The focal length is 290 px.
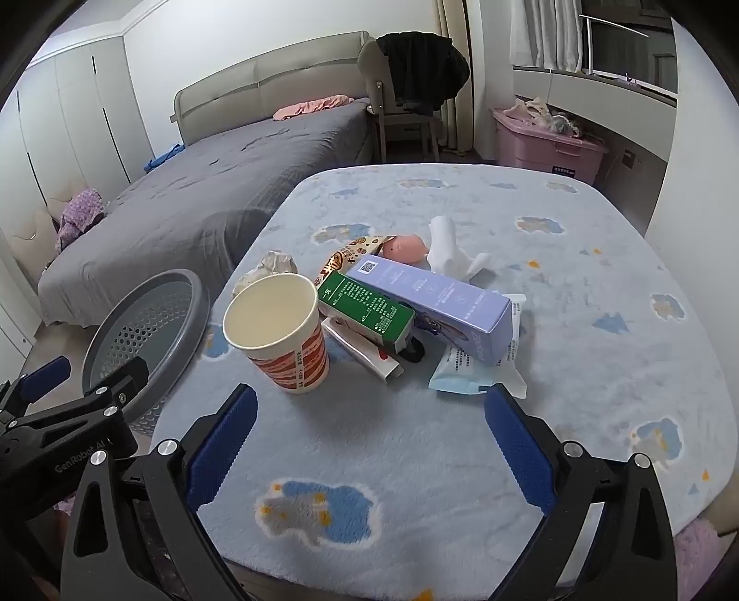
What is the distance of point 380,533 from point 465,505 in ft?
0.197

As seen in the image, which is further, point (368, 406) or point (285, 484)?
point (368, 406)

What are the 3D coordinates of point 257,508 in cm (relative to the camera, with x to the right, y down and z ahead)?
(-8.5, 14.5, 16.4)

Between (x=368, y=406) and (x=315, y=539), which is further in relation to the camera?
(x=368, y=406)

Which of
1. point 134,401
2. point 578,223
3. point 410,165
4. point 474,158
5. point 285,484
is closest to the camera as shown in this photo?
point 285,484

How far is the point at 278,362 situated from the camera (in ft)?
0.608

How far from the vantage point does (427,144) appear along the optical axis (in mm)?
1731

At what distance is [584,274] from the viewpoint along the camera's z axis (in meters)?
0.283

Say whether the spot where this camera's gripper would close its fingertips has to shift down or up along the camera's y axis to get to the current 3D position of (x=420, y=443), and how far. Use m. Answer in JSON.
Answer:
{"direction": "down", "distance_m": 0.057}

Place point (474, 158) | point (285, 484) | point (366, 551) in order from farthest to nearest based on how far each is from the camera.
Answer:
1. point (474, 158)
2. point (285, 484)
3. point (366, 551)

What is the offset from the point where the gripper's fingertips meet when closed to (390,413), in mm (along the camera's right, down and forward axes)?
(14, 39, 81)

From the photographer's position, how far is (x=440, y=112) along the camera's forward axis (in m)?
1.616

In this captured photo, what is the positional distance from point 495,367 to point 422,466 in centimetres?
9.0

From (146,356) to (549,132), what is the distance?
151.4 cm

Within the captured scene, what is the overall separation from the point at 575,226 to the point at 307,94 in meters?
2.229

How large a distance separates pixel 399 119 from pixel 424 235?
4.639 ft

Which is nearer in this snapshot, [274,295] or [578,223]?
[274,295]

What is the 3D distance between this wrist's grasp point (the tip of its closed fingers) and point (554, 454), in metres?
0.085

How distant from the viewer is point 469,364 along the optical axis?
20.6 cm

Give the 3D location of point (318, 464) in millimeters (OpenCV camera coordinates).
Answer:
(-40, 111, 188)

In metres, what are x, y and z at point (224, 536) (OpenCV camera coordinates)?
(-0.113, 0.170, 0.146)

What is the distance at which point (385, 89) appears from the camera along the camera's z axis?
1188mm

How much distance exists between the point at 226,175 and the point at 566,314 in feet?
2.626

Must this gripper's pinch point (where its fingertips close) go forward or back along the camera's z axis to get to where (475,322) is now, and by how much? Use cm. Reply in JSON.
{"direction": "forward", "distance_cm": 4.2}

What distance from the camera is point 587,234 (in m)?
0.340

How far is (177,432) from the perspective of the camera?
210 millimetres

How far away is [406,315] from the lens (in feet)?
0.697
